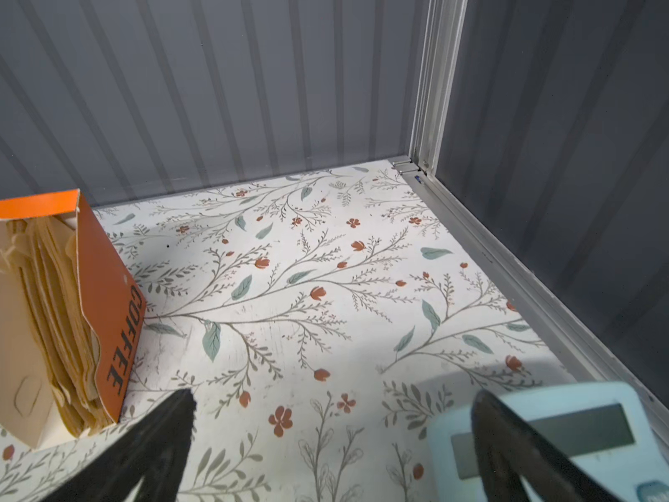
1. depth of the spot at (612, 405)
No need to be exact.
about 15 cm
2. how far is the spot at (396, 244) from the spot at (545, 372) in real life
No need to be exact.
about 16 cm
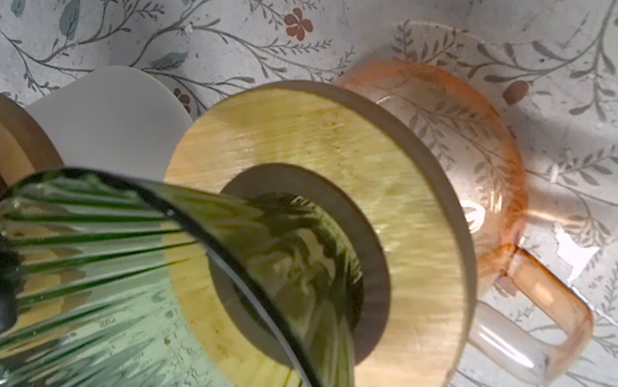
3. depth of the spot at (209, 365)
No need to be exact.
about 16 cm
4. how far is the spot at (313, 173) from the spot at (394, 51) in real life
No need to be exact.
about 10 cm
